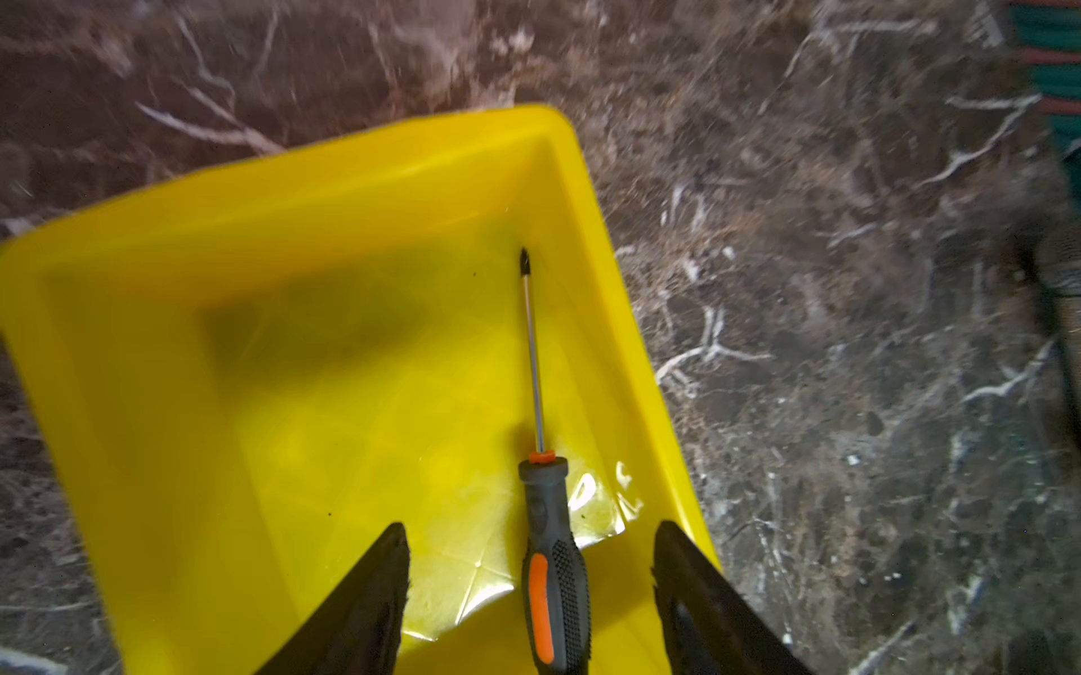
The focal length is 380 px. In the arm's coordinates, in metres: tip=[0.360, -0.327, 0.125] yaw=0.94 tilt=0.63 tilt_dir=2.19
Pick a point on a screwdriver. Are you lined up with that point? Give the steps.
Screwdriver: pixel (553, 566)
Going straight down, the gripper lands at: (481, 459)
Offset right in the picture ≈ 0.030 m
Offset up in the picture ≈ -0.040 m
Picture right, in the arm's axes = (cos(yaw), sin(yaw)) = (cos(0.94), sin(0.94)) = (0.590, 0.808)
Picture up, in the arm's axes = (-sin(yaw), cos(yaw)) = (-0.808, 0.590)
Move = offset right * picture right + offset up * picture up = 0.030 * (0.590, 0.808) + (-0.040) * (-0.808, 0.590) = (0.050, 0.001) m
Target = tip + move = (0.360, -0.327) + (0.050, 0.001) = (0.410, -0.326) m
Distance to move = sqrt(0.050^2 + 0.001^2) = 0.050 m
Lined up (within 0.02 m)? 0.050 >= 0.02, so no
